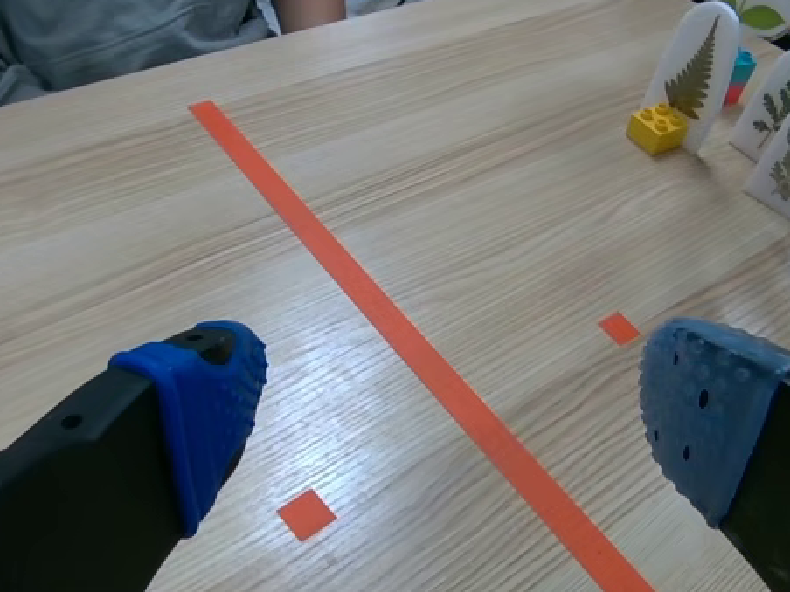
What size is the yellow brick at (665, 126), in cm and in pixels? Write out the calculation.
Actual size ≈ 4.2 cm
Edge pixels: (630, 138), (685, 120)
Size in the image = √((685 - 630)² + (138 - 120)²) = 58 px
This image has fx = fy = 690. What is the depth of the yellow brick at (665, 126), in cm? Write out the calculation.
Depth = focal length × actual size / size in the image = 690 × 4.2 / 58 = 50.0 cm
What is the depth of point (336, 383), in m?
0.370
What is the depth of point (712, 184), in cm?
52.2
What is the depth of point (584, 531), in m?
0.329
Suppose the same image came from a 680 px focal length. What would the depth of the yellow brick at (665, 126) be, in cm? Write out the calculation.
Depth = focal length × actual size / size in the image = 680 × 4.2 / 58 = 49.2 cm
